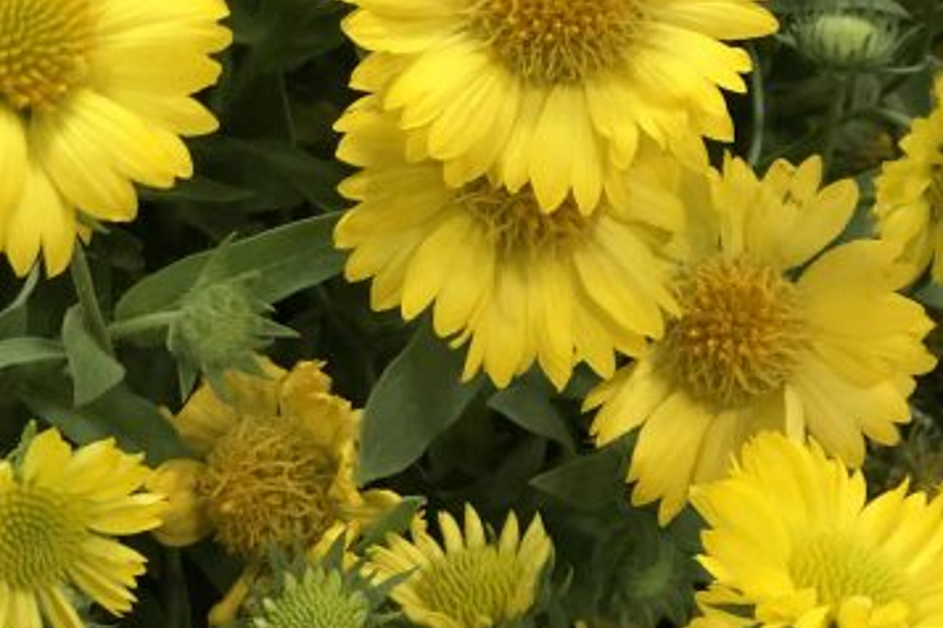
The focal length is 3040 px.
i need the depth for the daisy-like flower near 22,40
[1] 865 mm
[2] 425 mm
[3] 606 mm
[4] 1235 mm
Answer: [2]
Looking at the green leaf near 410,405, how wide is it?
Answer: 13 mm.
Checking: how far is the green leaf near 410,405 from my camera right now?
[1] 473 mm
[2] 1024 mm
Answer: [1]
